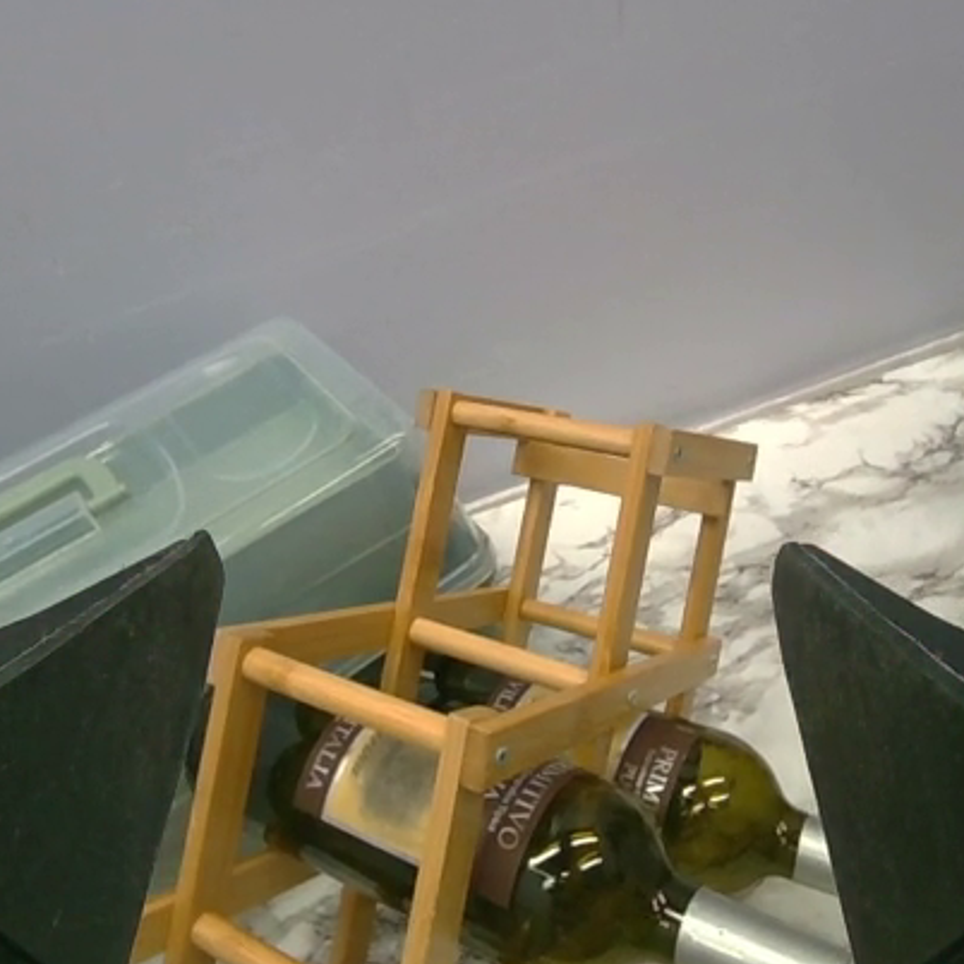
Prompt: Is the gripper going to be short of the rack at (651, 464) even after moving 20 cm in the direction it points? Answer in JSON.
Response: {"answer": false}

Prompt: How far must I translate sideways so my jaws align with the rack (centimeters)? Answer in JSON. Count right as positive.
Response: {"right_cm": 5.3}

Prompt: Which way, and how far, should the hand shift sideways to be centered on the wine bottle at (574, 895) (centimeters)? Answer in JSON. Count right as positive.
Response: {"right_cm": 1.9}

